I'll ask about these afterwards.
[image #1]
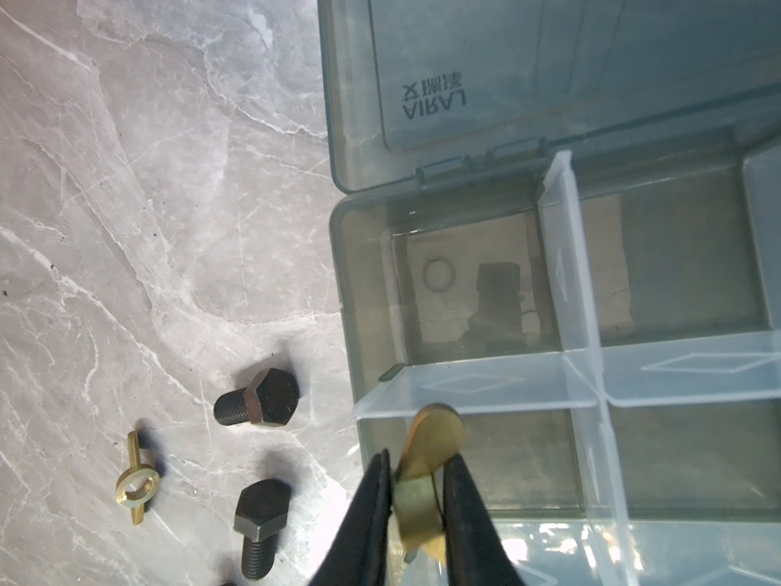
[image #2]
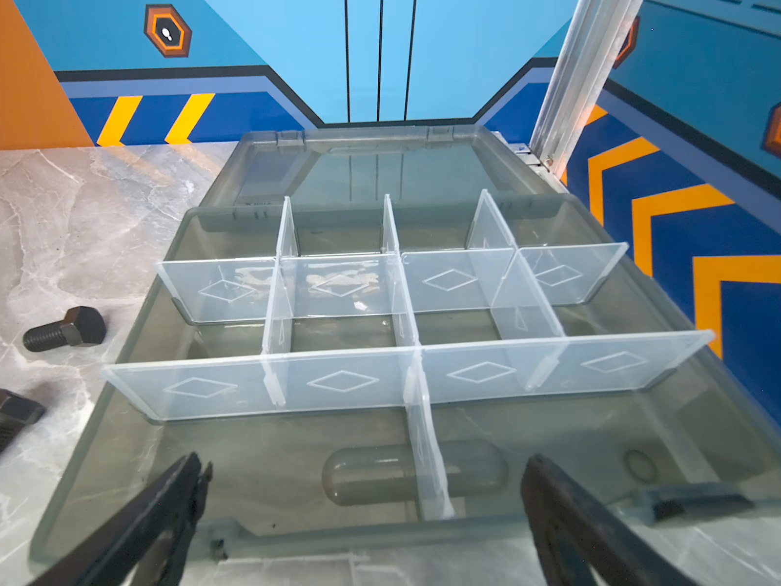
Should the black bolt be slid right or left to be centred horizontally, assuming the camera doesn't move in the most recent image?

Right.

